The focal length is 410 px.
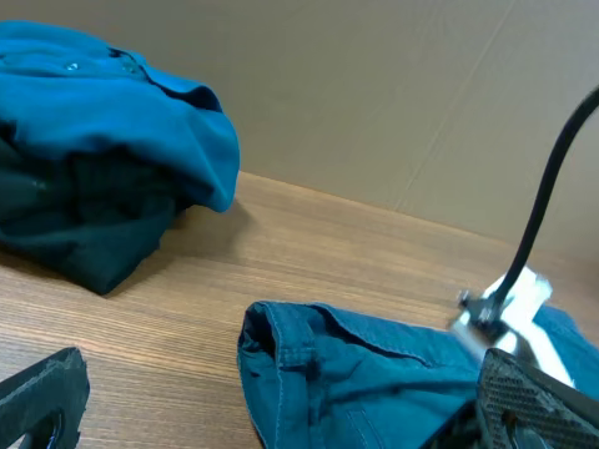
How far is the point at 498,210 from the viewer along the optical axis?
2.215 feet

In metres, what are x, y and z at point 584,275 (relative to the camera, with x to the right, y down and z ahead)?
(0.483, 0.086, 0.695)

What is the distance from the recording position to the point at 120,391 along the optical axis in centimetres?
25.9

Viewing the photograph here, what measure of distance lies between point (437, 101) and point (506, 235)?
0.917ft

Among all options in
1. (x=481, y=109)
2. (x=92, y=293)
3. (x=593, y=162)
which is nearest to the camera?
(x=92, y=293)

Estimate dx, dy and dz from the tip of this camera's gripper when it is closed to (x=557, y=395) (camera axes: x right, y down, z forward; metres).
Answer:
(0.049, -0.004, -0.024)

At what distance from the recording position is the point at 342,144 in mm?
599

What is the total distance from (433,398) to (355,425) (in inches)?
3.16

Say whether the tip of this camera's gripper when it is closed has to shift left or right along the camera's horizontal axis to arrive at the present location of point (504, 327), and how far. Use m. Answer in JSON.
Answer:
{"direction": "right", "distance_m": 0.115}

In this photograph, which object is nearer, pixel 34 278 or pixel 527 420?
pixel 527 420

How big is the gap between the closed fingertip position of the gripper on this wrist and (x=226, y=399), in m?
0.209

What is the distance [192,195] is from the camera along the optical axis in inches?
15.36

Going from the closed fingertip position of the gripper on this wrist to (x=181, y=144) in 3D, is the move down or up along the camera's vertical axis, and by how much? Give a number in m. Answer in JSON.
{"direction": "up", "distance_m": 0.105}

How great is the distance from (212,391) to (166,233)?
19.3 cm

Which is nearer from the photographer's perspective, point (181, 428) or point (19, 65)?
point (181, 428)

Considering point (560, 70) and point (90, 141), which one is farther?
point (560, 70)

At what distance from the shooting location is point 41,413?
0.249 feet

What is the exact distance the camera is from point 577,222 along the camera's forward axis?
2.287 ft

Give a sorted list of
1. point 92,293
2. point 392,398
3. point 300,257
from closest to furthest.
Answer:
point 392,398 < point 92,293 < point 300,257

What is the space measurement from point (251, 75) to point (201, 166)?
0.232 m

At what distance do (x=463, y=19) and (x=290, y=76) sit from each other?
23.2 cm

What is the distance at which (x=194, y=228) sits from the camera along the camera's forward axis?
44.3 centimetres

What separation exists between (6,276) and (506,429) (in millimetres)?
349

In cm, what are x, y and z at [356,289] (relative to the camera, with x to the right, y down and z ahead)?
(6.2, 7.1, 44.4)

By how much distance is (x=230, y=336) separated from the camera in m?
0.330

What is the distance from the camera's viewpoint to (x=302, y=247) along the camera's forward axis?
0.482 m

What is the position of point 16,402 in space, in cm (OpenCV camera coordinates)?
(-5.0, 3.1, 6.9)
